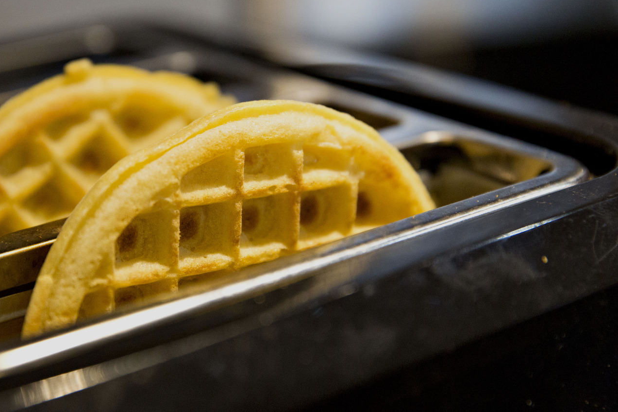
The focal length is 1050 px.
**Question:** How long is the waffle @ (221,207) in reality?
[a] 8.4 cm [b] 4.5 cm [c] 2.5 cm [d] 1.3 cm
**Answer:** [a]

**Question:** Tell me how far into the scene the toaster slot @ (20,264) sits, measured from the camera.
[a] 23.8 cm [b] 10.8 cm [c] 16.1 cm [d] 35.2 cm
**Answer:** [a]

